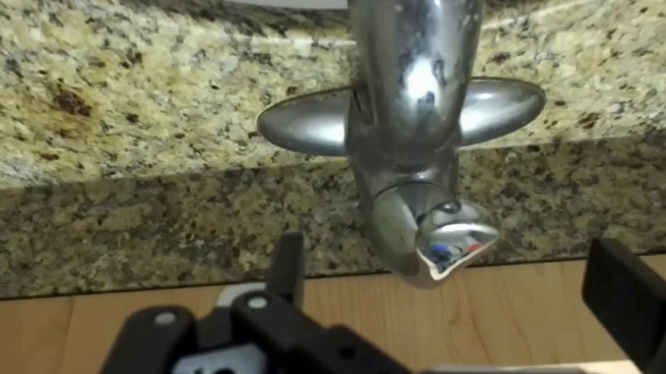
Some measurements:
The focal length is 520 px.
<question>Please report the distance between the lens and the surface at (x=627, y=287). Report lengths in centimetres.</question>
<answer>That's 13.4 cm.</answer>
<question>Looking at this photo, what's the depth of the tap near (x=406, y=144) in centimetres?</question>
<answer>Its depth is about 19.4 cm.</answer>
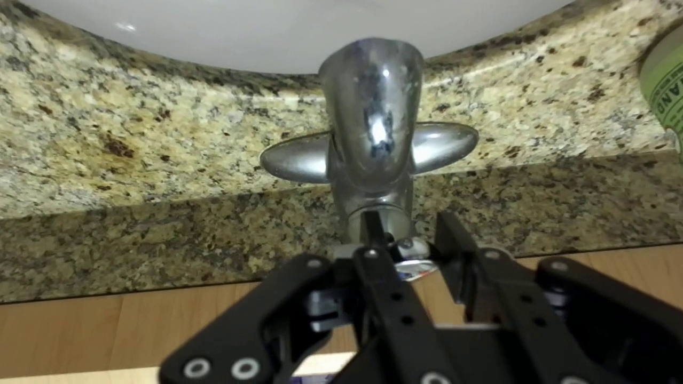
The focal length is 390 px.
<question>Please report the distance between the lens and the surface at (x=137, y=65). Report lengths in centimetres.</question>
<answer>That's 21.9 cm.</answer>
<question>Looking at this photo, what's the depth of the tap near (x=376, y=112) in centimetres?</question>
<answer>Its depth is about 15.1 cm.</answer>
